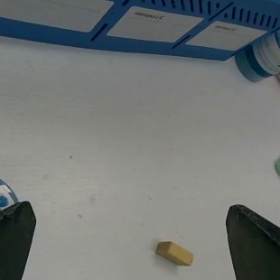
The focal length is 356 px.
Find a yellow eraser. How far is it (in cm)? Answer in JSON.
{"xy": [175, 253], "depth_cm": 35.2}
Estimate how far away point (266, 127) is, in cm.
50.4
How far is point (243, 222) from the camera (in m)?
0.125
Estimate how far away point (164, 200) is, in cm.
38.3
